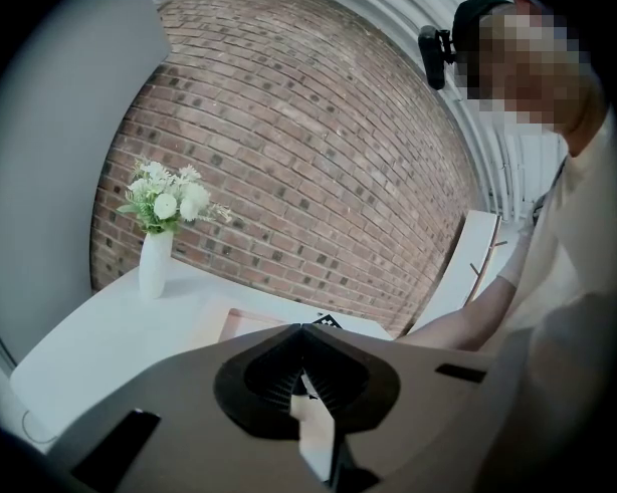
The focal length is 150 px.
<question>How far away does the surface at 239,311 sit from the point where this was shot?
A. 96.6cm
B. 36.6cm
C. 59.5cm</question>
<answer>B</answer>
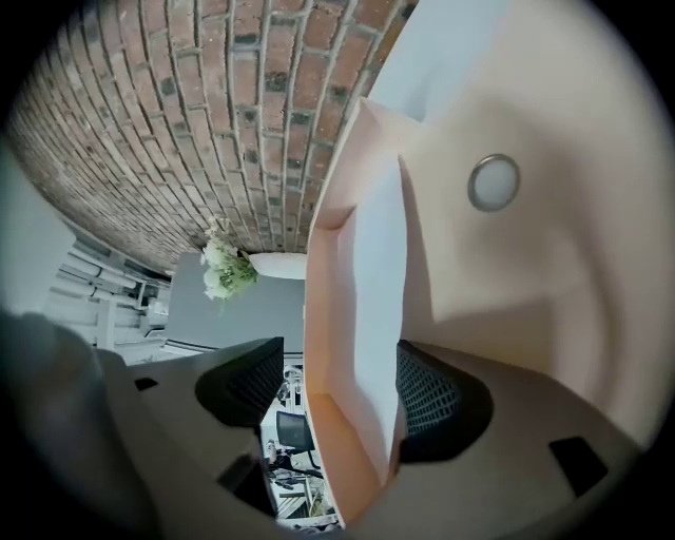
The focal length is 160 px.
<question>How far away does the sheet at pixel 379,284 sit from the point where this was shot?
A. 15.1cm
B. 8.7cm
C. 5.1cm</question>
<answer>A</answer>
